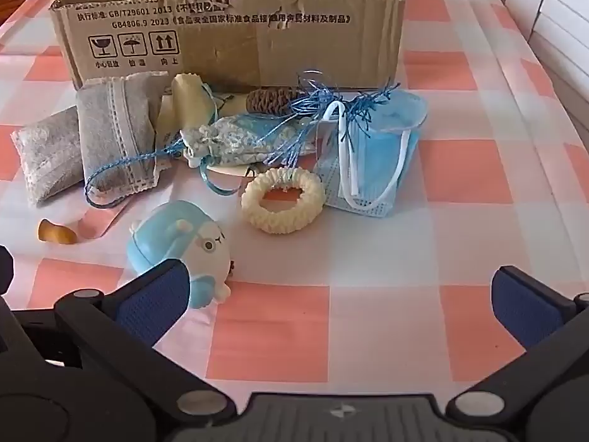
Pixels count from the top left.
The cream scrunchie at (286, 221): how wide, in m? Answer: 0.046 m.
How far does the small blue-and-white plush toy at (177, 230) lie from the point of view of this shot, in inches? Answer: 7.8 in.
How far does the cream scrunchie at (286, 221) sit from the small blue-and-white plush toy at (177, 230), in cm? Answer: 6.8 cm.
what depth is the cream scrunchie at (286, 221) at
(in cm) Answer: 25.1 cm.
